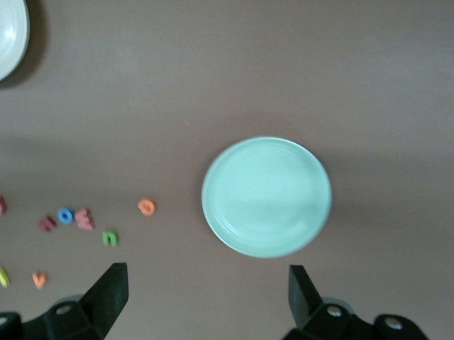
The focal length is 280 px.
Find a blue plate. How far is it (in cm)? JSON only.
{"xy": [267, 189], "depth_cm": 44.5}
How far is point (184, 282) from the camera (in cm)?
50.1
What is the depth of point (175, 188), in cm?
45.8
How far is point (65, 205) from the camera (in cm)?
47.5
